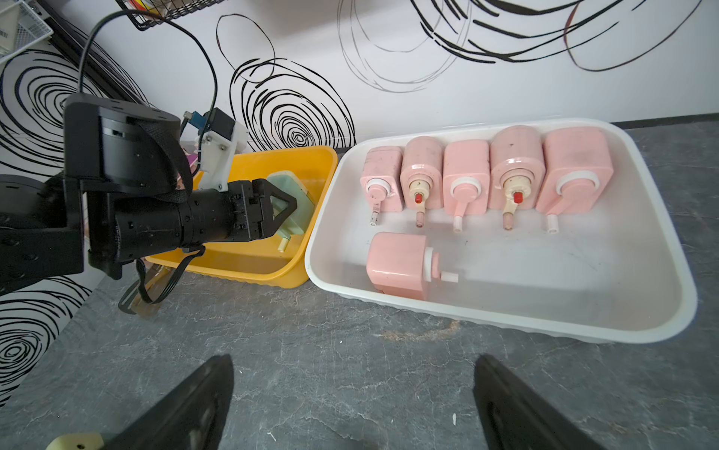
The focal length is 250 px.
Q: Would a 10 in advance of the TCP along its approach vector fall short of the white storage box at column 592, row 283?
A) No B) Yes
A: A
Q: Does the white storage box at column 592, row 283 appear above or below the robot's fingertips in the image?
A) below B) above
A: B
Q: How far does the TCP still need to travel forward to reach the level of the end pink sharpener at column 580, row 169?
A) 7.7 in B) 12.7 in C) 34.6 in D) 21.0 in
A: A
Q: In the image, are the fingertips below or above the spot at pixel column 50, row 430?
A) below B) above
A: B
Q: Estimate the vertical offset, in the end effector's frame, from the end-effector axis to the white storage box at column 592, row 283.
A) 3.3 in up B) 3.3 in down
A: B
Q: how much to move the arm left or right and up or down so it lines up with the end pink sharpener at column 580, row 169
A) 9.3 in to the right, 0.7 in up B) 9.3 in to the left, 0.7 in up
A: A
